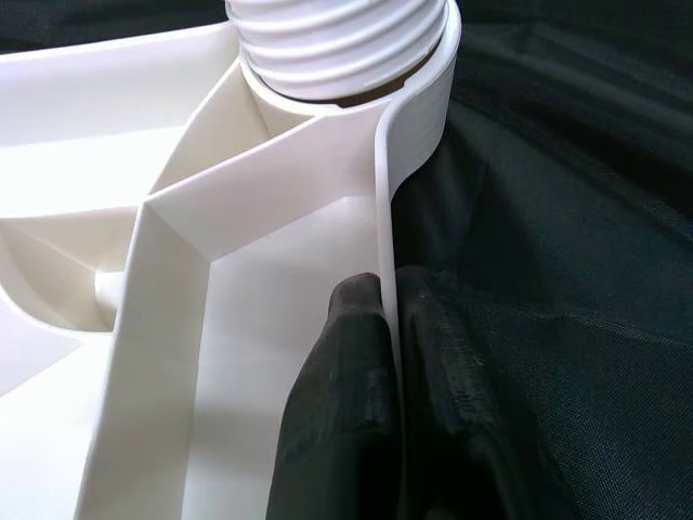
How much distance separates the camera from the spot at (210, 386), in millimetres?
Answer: 122 mm
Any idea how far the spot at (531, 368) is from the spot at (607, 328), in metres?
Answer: 0.020 m
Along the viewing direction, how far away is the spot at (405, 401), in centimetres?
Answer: 6.4 cm
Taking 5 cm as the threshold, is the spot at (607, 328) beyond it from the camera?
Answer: yes
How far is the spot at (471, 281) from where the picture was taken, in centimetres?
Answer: 11.3 cm
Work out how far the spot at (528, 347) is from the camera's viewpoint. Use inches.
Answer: 4.0 in
